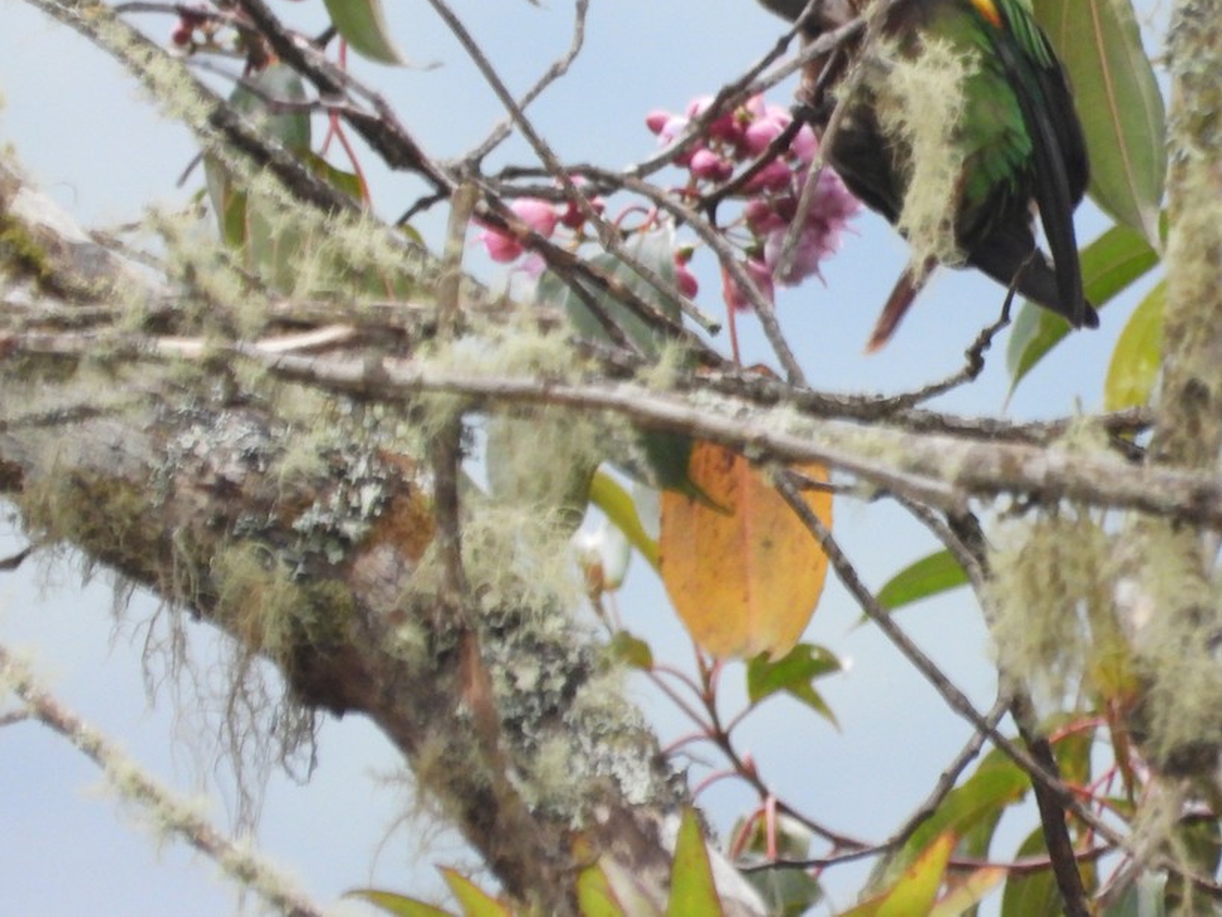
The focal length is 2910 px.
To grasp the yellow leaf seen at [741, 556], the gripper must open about 68 millimetres.
